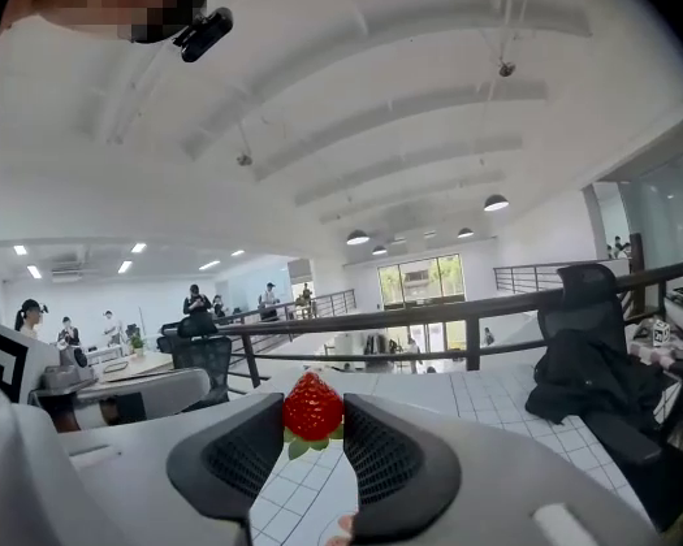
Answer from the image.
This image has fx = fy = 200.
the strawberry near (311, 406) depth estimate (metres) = 0.09
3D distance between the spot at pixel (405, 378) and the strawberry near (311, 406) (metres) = 0.79
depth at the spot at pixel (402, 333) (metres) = 7.06
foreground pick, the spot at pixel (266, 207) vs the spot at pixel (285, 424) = spot at pixel (285, 424)
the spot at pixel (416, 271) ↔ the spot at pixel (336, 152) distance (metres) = 4.50
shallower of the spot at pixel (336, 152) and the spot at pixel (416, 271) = spot at pixel (336, 152)
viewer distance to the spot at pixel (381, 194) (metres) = 5.22
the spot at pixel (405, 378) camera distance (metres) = 0.74
